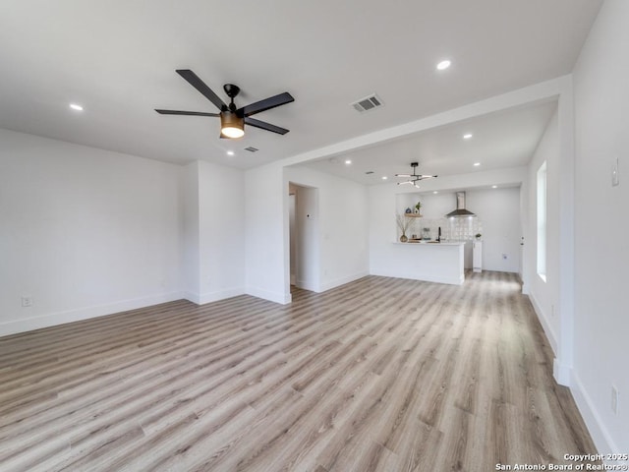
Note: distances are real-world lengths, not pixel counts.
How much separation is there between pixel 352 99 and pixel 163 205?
4.11 metres

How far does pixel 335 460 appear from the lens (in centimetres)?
145

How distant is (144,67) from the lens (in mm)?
2020

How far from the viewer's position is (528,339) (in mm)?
2969

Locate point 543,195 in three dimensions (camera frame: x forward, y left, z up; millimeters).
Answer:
(3859, -3649, 651)

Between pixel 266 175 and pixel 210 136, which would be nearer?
pixel 210 136

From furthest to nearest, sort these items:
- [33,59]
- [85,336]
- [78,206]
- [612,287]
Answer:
[78,206] > [85,336] > [33,59] > [612,287]

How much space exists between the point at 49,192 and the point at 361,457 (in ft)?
16.8

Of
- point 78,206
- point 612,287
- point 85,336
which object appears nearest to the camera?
point 612,287

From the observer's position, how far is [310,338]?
3.08 meters

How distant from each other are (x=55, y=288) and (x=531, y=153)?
8.12 metres

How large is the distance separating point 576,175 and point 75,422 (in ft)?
14.2

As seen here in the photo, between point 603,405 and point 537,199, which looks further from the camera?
point 537,199

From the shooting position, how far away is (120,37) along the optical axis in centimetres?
172

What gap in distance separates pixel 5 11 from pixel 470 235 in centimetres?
982

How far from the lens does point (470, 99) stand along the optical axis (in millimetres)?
2506

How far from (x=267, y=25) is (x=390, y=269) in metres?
6.34

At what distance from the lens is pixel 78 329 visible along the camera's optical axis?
11.3 feet

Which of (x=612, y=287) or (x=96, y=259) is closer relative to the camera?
(x=612, y=287)

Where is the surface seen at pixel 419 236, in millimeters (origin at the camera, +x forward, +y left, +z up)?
(8469, -3668, -17)

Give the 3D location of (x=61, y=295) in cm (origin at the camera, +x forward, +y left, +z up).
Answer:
(368, 385, -90)

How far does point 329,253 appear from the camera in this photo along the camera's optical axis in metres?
5.73

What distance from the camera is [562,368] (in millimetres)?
2102
